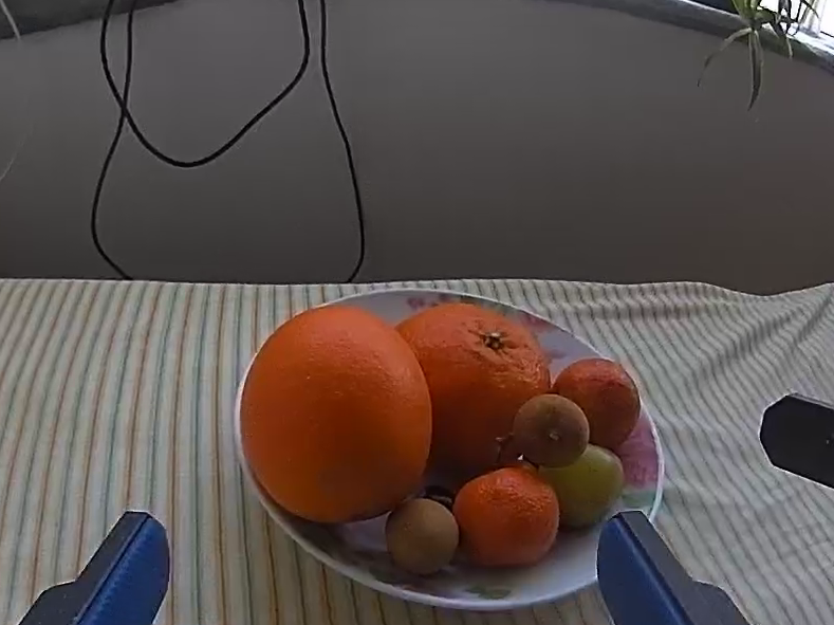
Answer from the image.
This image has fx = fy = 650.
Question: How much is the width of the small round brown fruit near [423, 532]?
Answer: 23 millimetres

